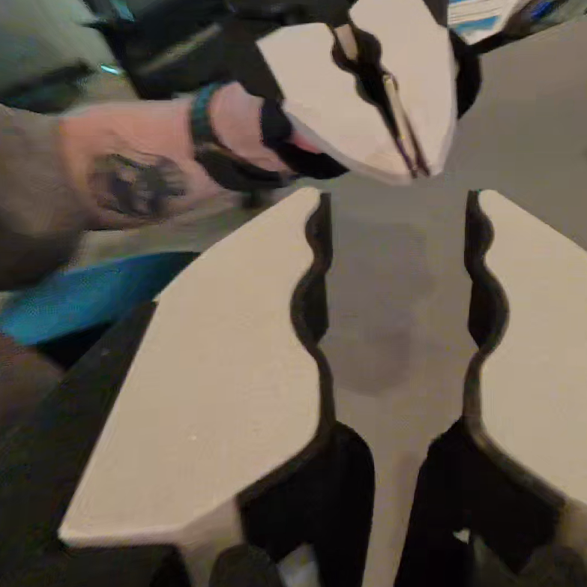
**Could you figure out which of the spot at pixel [482, 136] and the spot at pixel [378, 432] is farther away?**
Depth comparison of the spot at pixel [482, 136] and the spot at pixel [378, 432]: the farther is the spot at pixel [482, 136].

**So which is further, the spot at pixel [197, 521] or the spot at pixel [409, 402]?**
For the spot at pixel [197, 521] versus the spot at pixel [409, 402], the deeper object is the spot at pixel [409, 402].

**Estimate how far from the lens the spot at pixel [202, 312] is. In centimetres, please.**
Relative to the camera, the spot at pixel [202, 312] sits at a depth of 9.7 cm.

**What is the true 3D distance from the spot at pixel [409, 402] to the spot at pixel [65, 332]? In centimetres, please.**
The straight-line distance between the spot at pixel [409, 402] and the spot at pixel [65, 332] is 30.6 cm.

**Distance of the spot at pixel [65, 332] from the lens? In centimetres, please.**
Along the camera's viewing axis, the spot at pixel [65, 332] is 50.9 cm out.

**Report the point-to-point distance between the spot at pixel [202, 312] and the spot at pixel [482, 136]. In centimetres, please.**
Taking depth into account, the spot at pixel [202, 312] and the spot at pixel [482, 136] are 41.7 cm apart.

